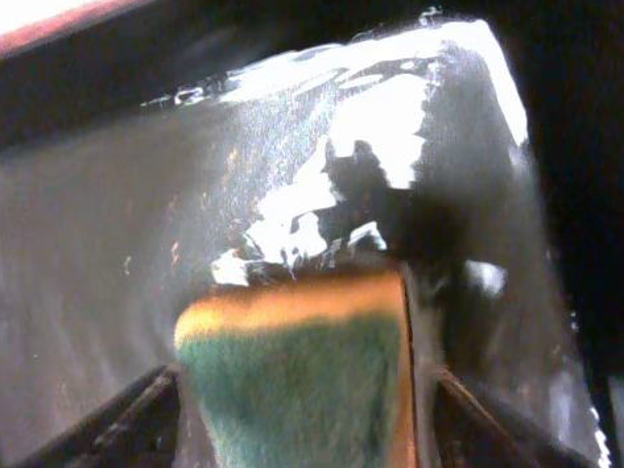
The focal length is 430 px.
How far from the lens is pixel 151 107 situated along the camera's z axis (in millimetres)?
115

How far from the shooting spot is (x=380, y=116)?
10.8cm

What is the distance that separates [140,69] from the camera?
9.9 centimetres

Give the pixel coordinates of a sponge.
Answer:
(288,352)

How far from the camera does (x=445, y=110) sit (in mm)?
106

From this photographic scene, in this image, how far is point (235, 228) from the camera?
0.378ft

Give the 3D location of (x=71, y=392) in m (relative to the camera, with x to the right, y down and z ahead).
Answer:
(-0.071, 0.047, 0.125)

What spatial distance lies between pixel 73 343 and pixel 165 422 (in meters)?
0.06

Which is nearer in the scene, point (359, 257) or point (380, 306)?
point (380, 306)

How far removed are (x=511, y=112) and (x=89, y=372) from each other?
13.5 cm

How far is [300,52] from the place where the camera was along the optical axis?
0.359 feet

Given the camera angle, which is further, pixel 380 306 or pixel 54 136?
pixel 54 136

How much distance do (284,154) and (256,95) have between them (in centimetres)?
1.7

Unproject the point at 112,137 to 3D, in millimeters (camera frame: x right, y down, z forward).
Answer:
(-55, -27, 117)

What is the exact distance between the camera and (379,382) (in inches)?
3.43

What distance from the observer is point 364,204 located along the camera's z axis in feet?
0.36

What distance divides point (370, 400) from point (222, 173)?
67 mm

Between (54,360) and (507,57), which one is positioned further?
(54,360)

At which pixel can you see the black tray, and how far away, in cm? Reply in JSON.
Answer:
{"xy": [85, 234], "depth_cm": 12.1}
